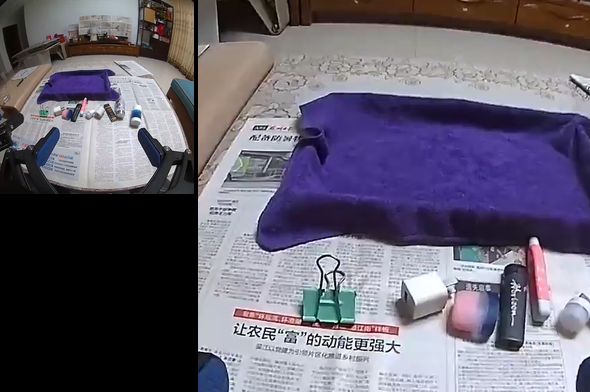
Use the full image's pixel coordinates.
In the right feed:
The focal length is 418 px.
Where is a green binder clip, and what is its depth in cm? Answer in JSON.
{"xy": [329, 302], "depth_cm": 31.6}
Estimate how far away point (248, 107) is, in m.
0.554
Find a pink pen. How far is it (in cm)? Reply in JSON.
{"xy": [537, 279], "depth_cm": 34.3}
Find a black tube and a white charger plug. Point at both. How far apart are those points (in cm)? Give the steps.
Black tube: at (512, 309), depth ≈ 32.5 cm
White charger plug: at (422, 299), depth ≈ 31.2 cm
Offset in the image plane ≈ 7.4 cm
Depth offset = 32.5 - 31.2 = 1.3 cm
Distance = √(offset in the image plane² + depth offset²) = √(7.4² + 1.3²) = 7.5 cm
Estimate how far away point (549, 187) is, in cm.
45.0
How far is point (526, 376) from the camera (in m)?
0.295
